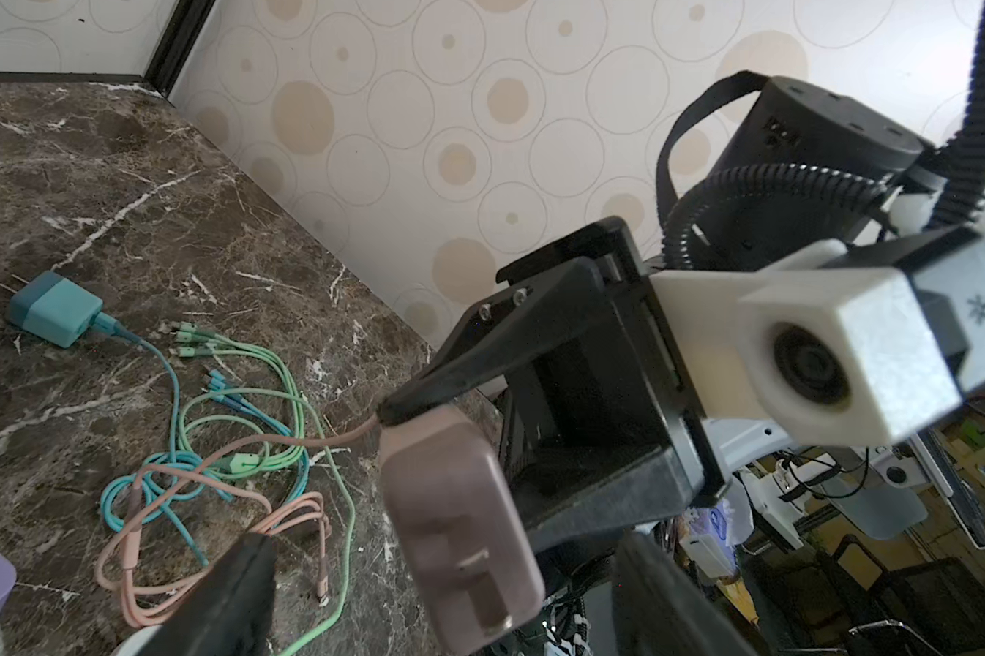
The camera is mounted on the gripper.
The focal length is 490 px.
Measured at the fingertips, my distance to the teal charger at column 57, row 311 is 40 centimetres.
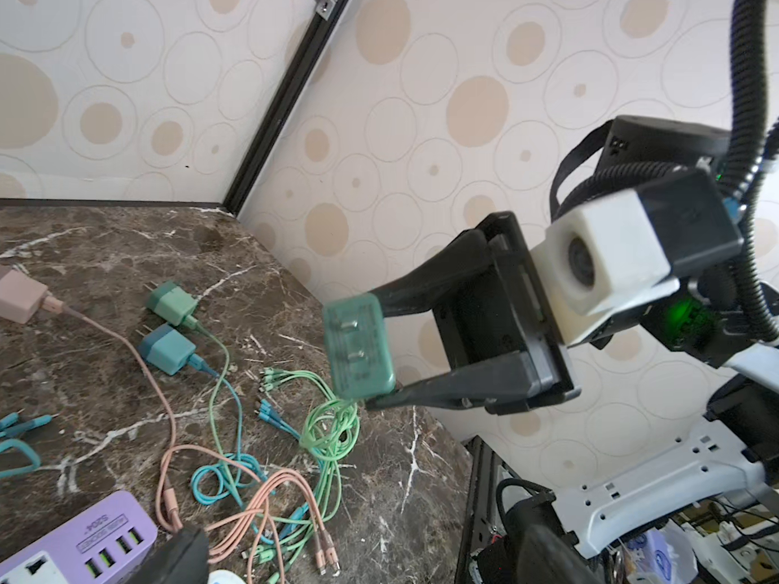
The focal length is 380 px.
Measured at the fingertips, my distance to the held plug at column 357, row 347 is 9 centimetres.
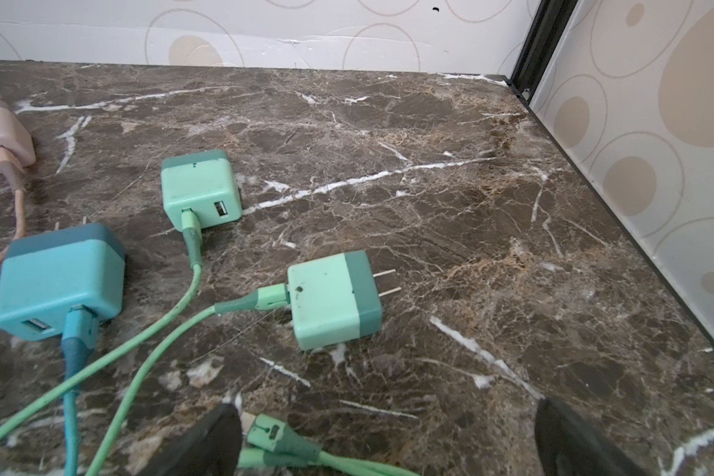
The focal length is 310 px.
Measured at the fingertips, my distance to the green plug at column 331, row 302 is 7 centimetres.
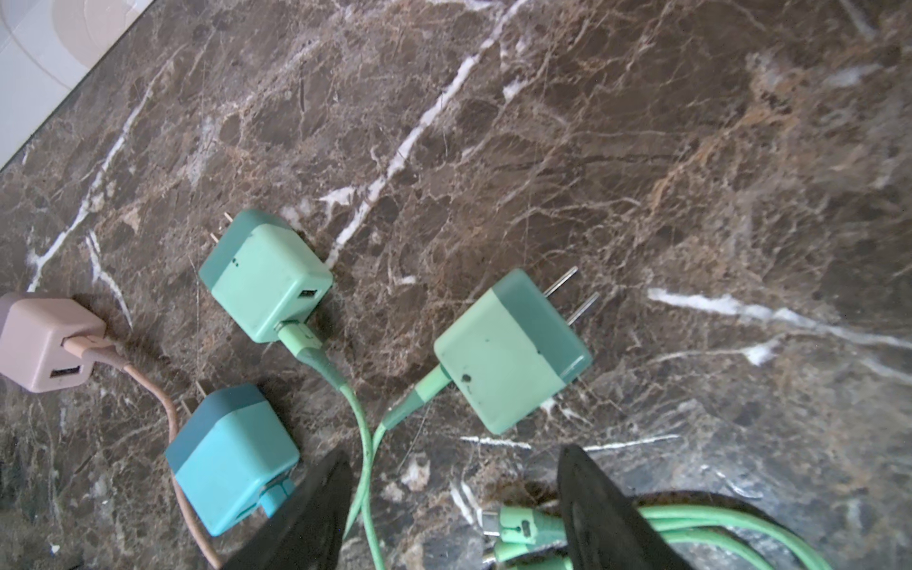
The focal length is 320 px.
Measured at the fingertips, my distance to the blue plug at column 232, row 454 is 11 centimetres.
